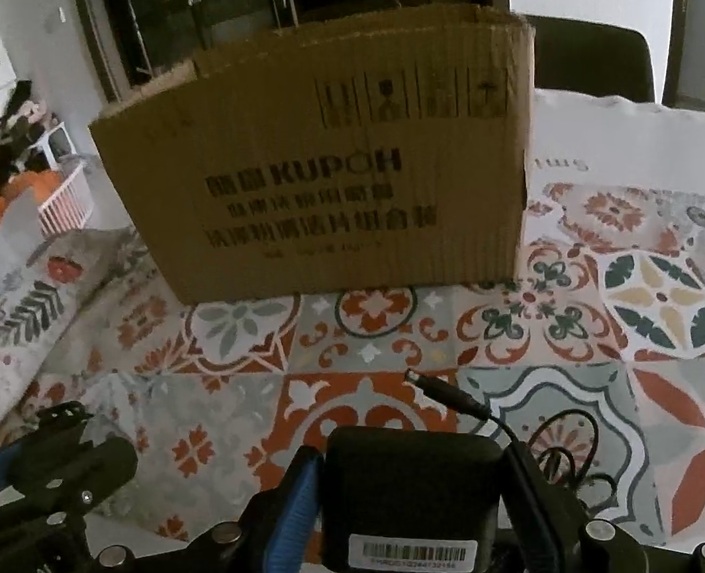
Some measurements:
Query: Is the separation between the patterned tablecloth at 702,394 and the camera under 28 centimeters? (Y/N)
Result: Y.
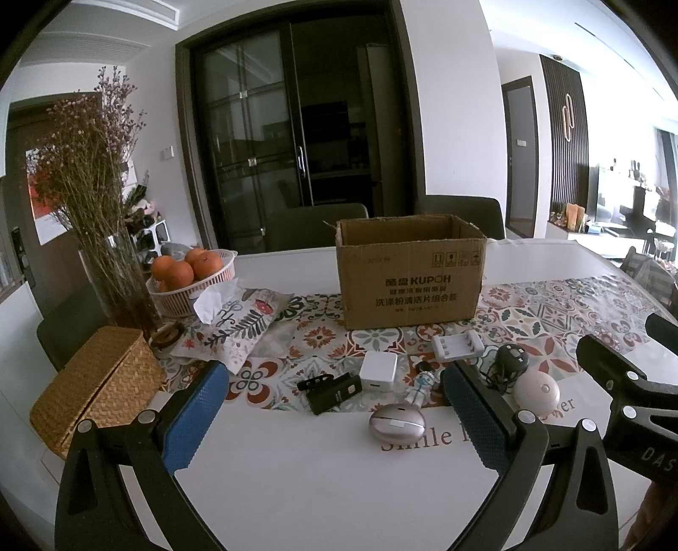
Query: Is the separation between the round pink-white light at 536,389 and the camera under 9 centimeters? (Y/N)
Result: N.
